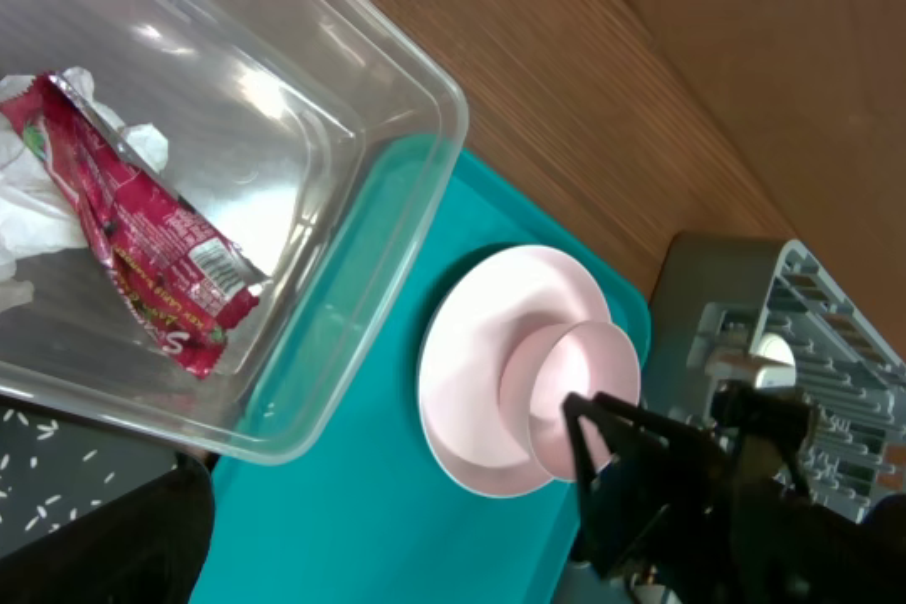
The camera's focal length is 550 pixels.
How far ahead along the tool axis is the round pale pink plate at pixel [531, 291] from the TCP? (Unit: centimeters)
about 30.7 cm

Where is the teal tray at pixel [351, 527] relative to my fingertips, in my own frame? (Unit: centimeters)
8.1 cm to the left / 21.4 cm down / 18.2 cm forward

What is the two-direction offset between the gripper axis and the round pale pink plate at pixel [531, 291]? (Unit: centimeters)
4.2 cm to the right / 10.2 cm down

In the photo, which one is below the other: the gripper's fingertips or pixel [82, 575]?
pixel [82, 575]

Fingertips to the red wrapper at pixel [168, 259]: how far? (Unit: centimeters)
about 22.3 cm

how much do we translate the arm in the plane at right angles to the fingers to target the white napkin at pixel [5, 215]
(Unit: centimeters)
18.7 cm to the left / 0.9 cm up

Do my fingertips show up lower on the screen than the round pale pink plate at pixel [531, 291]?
yes

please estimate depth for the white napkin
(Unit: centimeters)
about 21.5 cm

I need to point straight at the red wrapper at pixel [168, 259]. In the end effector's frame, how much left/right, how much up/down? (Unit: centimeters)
14.5 cm to the left / 2.2 cm down

